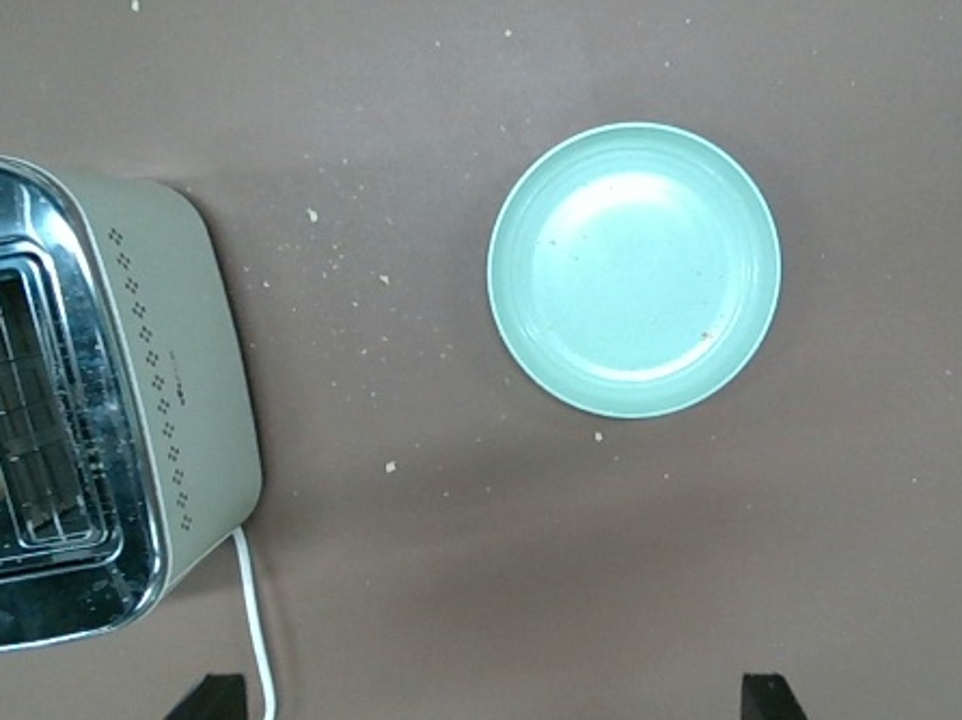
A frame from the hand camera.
To push the toaster toward the gripper, which side of it should your hand go on, right or left, as seen from the camera?
1: right
2: left
-> 2
Should a centred tool travel towards or away from the right side of the frame to grab the toaster?
1: towards
2: away from
-> 2
If the camera pans left, does the blue plate near <633, 264> leave the frame later or earlier than whatever is at the centre right now?
1: later
2: earlier
-> 2
Should a planner that only sees the left half of the picture be able to grasp the blue plate near <633, 264>?
1: no
2: yes
-> 1
